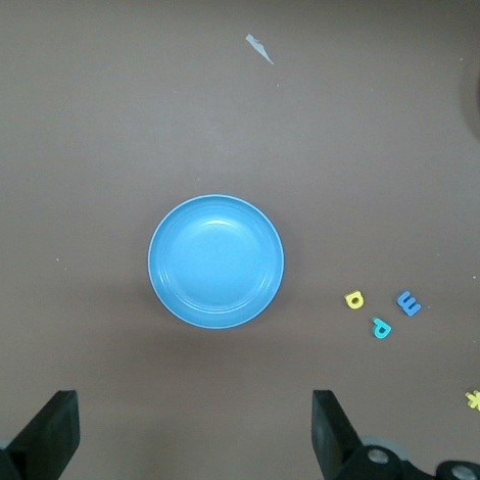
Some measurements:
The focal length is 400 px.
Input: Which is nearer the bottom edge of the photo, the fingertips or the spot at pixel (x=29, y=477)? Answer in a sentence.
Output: The spot at pixel (x=29, y=477) is closer to the bottom edge than the fingertips.
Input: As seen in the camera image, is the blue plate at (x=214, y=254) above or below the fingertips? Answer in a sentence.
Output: In the camera image, the blue plate at (x=214, y=254) is above the fingertips.
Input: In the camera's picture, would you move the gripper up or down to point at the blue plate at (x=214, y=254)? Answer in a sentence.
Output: Judging by the wrist camera, the tool tip reaches alignment with the blue plate at (x=214, y=254) by moving up.
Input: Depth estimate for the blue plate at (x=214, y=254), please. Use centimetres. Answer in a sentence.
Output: The distance between the lens and the blue plate at (x=214, y=254) is 59.7 cm.
